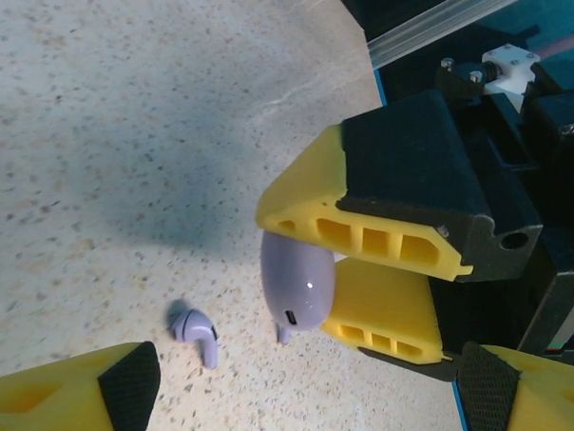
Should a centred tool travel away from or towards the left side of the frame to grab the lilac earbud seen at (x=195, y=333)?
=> Towards.
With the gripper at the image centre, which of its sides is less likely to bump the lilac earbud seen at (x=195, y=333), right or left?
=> Right.
